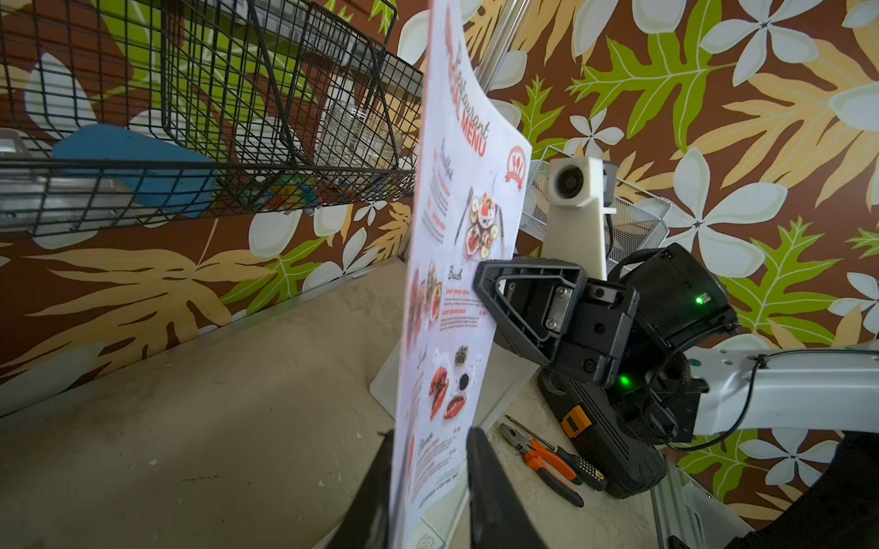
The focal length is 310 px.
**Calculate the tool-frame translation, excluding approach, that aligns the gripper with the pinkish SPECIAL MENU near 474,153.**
Right by 1.7 centimetres / up by 7.0 centimetres.

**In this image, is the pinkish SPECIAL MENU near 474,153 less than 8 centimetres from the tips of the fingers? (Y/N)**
N.

